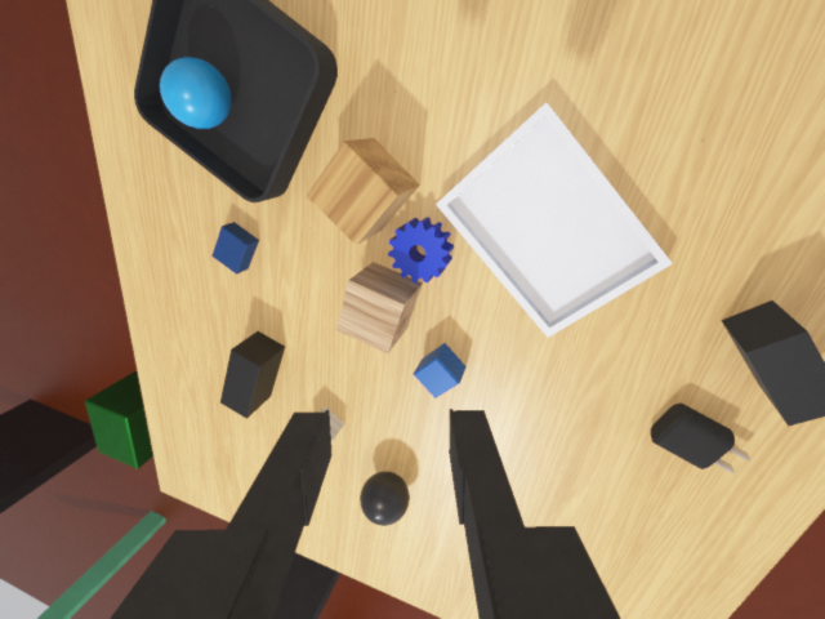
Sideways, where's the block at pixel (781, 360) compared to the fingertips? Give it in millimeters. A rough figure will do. 187 mm to the right
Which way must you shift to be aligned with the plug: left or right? right
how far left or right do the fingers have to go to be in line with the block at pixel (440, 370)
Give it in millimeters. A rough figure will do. 27 mm to the right
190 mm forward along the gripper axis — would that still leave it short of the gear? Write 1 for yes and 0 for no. 0
